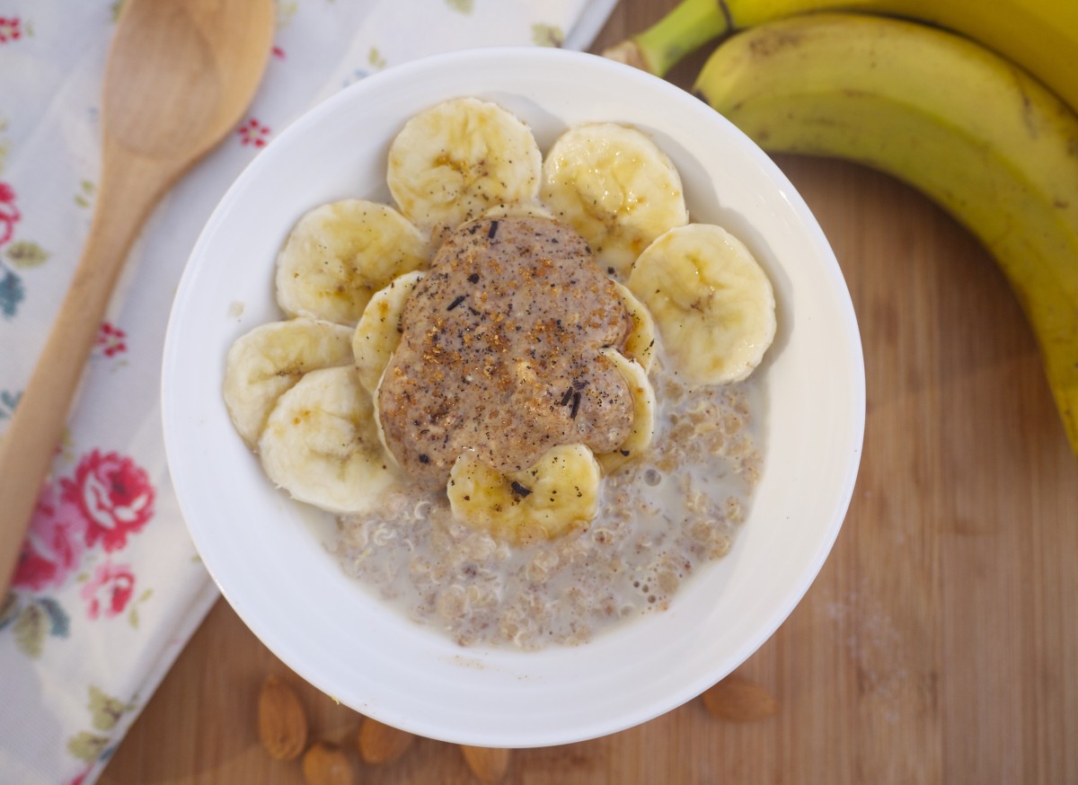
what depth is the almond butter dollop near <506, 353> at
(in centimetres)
22.5 cm

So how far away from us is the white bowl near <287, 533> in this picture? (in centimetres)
24.0 cm

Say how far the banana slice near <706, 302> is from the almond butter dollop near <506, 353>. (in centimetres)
4.7 cm

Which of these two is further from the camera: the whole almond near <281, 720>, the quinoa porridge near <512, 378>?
The whole almond

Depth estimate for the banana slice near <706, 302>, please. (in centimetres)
23.7 cm

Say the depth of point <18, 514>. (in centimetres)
25.7 cm

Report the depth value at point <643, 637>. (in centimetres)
23.5 cm

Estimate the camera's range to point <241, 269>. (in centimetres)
23.5 cm

